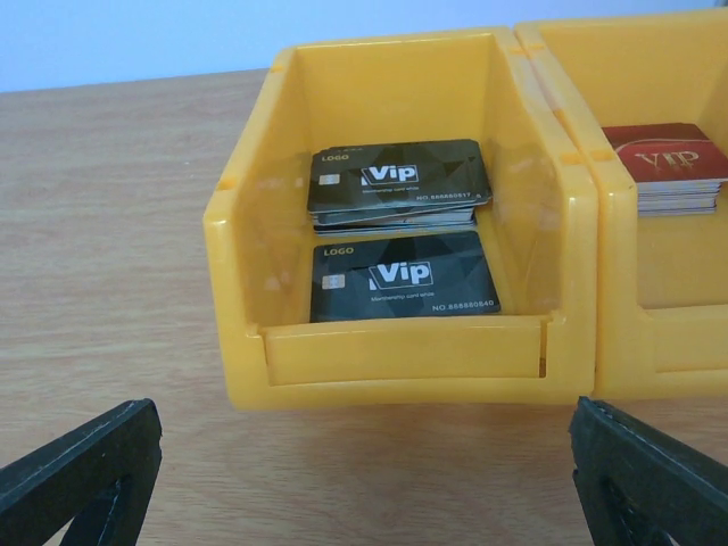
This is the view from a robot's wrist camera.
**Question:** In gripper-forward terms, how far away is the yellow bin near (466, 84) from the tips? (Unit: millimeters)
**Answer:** About 186 mm.

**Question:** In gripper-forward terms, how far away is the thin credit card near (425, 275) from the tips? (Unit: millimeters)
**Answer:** About 120 mm.

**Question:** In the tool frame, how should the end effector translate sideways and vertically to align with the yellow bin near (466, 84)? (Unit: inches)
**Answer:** Right by 2.1 in, up by 2.3 in.

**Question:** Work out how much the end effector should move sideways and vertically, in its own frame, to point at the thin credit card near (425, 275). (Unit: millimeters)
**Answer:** Right by 29 mm, down by 24 mm.

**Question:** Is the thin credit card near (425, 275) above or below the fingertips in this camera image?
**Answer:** Above.

